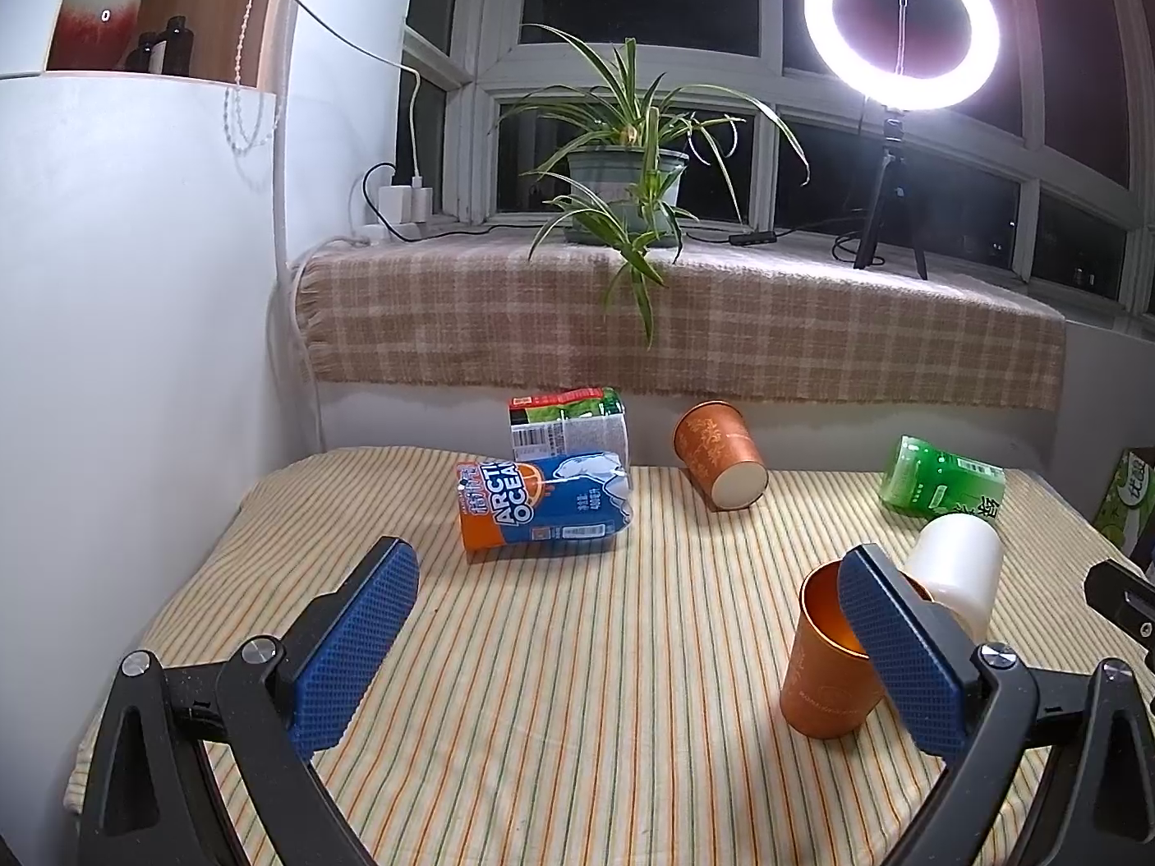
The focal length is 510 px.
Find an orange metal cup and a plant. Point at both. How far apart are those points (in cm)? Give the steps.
Orange metal cup: at (711, 439), depth ≈ 42.5 cm
Plant: at (615, 113), depth ≈ 52.7 cm
Offset across the image ≈ 38.0 cm
Depth offset = 52.7 - 42.5 = 10.2 cm
Straight-line distance = √(offset across the image² + depth offset²) = √(38.0² + 10.2²) = 39.3 cm
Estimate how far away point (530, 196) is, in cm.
115.1
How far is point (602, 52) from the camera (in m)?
0.98
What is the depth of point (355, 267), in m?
0.45
